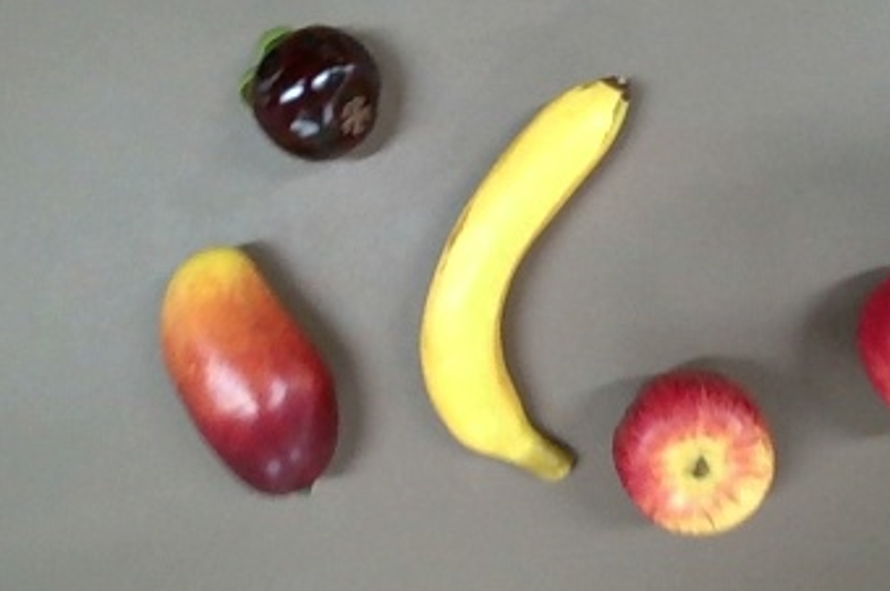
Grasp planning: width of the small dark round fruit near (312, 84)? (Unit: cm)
5.6 cm

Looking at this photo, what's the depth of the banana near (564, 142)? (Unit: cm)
45.4 cm

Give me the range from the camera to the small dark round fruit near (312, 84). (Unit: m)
0.444 m

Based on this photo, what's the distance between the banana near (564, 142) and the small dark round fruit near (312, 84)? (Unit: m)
0.113 m

